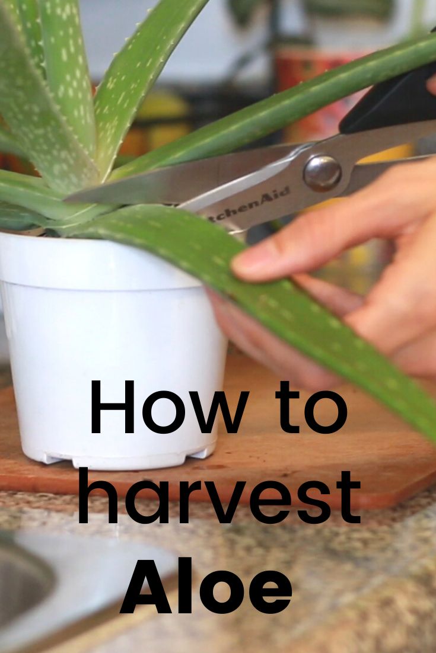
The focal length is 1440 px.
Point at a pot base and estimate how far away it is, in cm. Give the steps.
Location: (122, 461)
Endpoints: (31, 459), (212, 453)
Size in pixels = sqrt((212 - 31)**2 + (459 - 453)**2) = 181 px
Actual size ~ 6.8 cm
Depth = focal length * actual size / size in pixels = 1440 * 6.8 / 181 = 54.1 cm
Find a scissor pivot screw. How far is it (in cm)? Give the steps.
Location: (322, 173)
Endpoints: (306, 184), (339, 163)
Size in pixels = sqrt((339 - 306)**2 + (184 - 163)**2) = 39 px
Actual size ~ 1.4 cm
Depth = focal length * actual size / size in pixels = 1440 * 1.4 / 39 = 51.7 cm
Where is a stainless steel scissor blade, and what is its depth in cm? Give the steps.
Location: (182, 179)
Endpoints: (69, 201), (302, 146)
Size in pixels = sqrt((302 - 69)**2 + (201 - 146)**2) = 239 px
Actual size ~ 8.6 cm
Depth = focal length * actual size / size in pixels = 1440 * 8.6 / 239 = 51.8 cm
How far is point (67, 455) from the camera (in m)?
0.53
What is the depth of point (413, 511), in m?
0.51
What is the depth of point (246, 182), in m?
0.51
